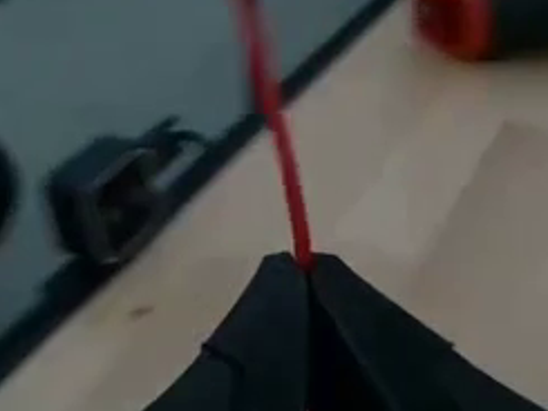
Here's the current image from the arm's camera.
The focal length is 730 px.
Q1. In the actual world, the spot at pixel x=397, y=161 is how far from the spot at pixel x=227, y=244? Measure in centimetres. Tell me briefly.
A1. About 10.8 cm.

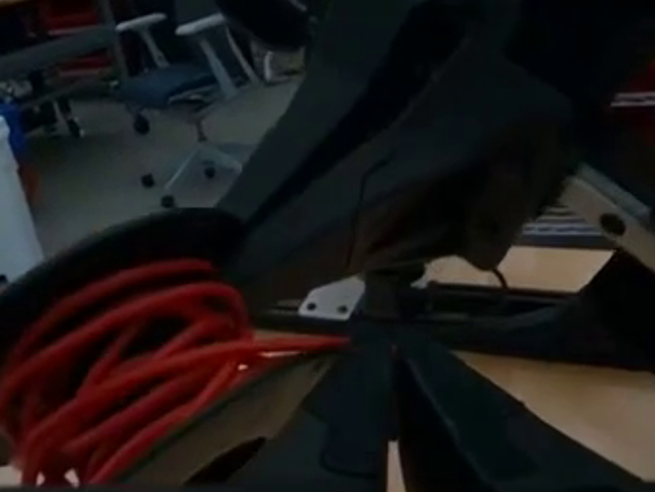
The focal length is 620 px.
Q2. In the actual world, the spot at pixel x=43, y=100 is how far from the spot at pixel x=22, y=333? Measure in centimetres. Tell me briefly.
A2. About 402.6 cm.

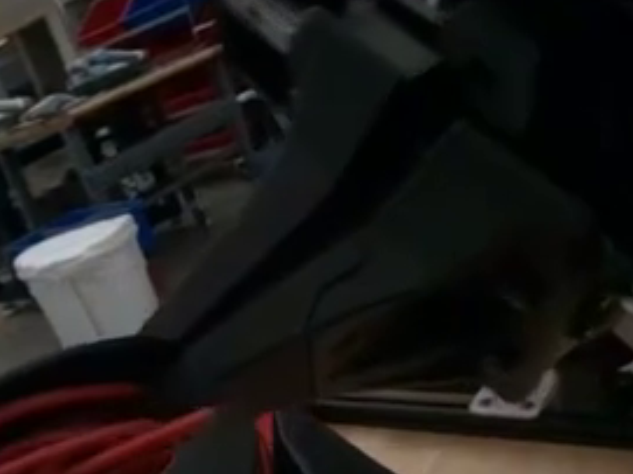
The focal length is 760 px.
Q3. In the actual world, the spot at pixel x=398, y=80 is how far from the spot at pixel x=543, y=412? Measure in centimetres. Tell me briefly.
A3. About 47.1 cm.

